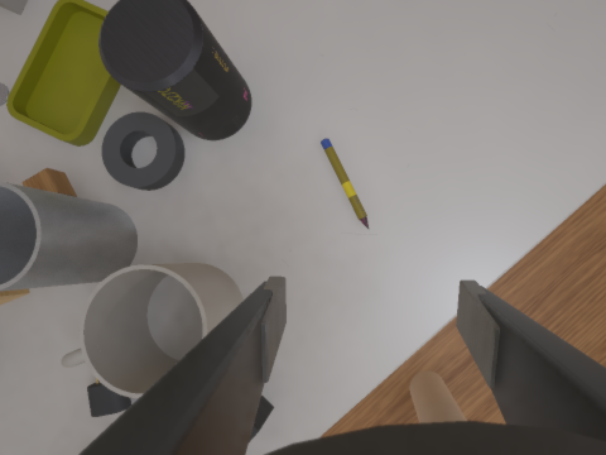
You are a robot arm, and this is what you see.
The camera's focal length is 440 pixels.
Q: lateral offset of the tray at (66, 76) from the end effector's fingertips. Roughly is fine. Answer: I'd say 26 cm left.
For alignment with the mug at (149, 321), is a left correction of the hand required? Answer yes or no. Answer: Yes.
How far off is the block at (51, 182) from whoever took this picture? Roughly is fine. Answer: The block at (51, 182) sits about 37 cm away.
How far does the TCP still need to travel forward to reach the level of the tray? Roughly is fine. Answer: The tray: 26 cm.
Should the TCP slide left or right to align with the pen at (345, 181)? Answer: Looks like left.
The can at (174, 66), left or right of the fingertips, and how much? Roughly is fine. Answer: My estimate is 11 cm left.
